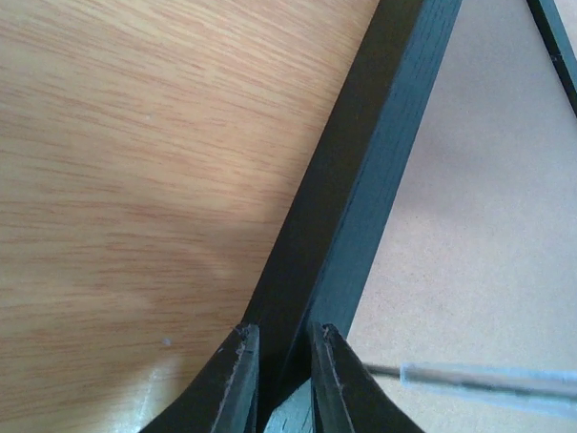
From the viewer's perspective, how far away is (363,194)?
0.109 meters

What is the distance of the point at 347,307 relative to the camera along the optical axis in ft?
0.345

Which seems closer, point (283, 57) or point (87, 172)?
point (87, 172)

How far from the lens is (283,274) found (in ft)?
0.358

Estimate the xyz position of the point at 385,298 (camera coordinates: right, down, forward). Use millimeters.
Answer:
(37, 31, 142)

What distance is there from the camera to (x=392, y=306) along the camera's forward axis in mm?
144

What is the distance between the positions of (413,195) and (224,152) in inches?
3.38

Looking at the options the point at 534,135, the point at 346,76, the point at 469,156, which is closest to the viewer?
the point at 346,76

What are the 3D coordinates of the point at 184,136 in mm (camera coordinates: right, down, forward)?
(-28, -22, 100)

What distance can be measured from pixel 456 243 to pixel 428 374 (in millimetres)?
59

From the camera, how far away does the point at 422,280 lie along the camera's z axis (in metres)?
0.157

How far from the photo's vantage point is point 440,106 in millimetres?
166

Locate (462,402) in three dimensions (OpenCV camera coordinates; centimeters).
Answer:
(8.0, 8.6, 17.2)

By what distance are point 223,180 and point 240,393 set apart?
2.35 inches

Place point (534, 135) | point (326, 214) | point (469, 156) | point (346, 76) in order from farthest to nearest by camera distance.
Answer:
point (534, 135), point (469, 156), point (346, 76), point (326, 214)

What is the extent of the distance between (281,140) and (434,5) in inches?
2.97

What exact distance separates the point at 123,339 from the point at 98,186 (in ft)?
0.124

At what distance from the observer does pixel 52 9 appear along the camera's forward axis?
8.1 centimetres

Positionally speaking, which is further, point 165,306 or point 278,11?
point 278,11

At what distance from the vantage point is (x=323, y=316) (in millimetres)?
100

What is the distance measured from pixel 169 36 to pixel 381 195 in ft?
0.244

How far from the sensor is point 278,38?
0.119m

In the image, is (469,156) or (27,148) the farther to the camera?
(469,156)
